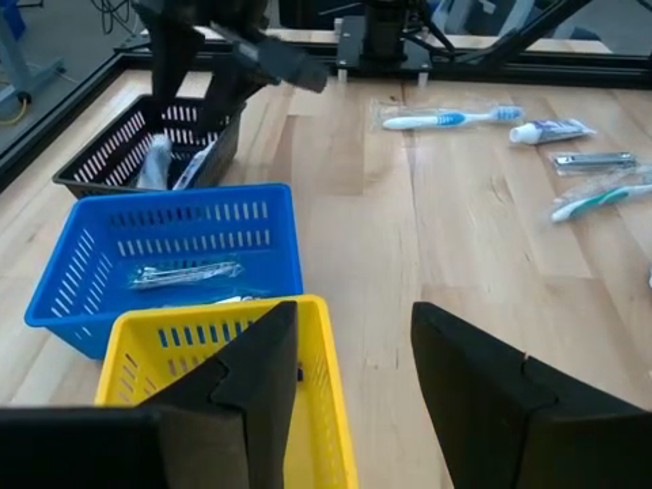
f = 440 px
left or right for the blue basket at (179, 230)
Easy: left.
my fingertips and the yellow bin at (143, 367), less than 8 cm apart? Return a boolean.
false
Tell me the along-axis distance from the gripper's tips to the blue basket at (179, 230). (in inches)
The blue basket at (179, 230): 8.7 in.
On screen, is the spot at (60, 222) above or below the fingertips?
The spot at (60, 222) appears above the fingertips in the photo.
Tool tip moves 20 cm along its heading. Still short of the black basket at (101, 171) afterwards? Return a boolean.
true
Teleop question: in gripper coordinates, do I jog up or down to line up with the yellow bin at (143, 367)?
It's down in the gripper's frame.
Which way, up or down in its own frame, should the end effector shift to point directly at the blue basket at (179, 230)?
You'd move down.
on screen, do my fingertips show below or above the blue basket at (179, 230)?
The fingertips appear below the blue basket at (179, 230) in the photo.
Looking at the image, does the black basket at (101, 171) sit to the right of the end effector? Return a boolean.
false
